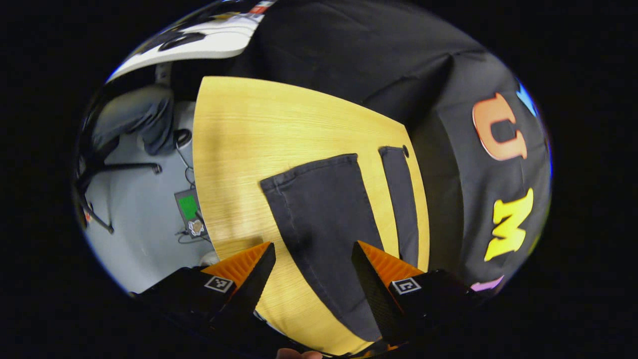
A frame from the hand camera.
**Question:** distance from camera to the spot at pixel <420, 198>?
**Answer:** About 535 mm.

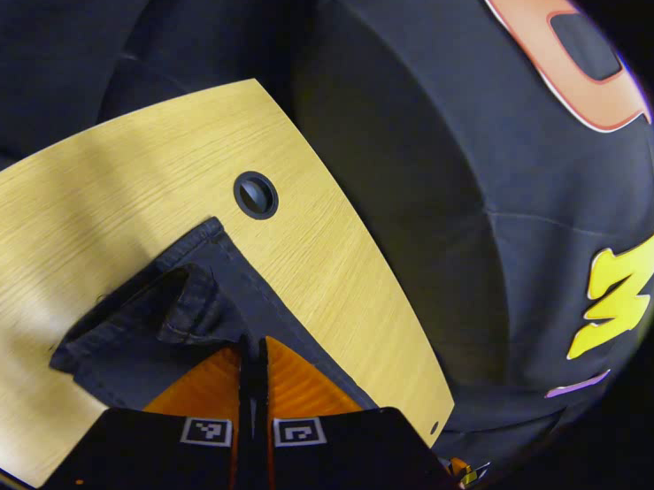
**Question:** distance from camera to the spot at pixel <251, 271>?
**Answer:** About 243 mm.

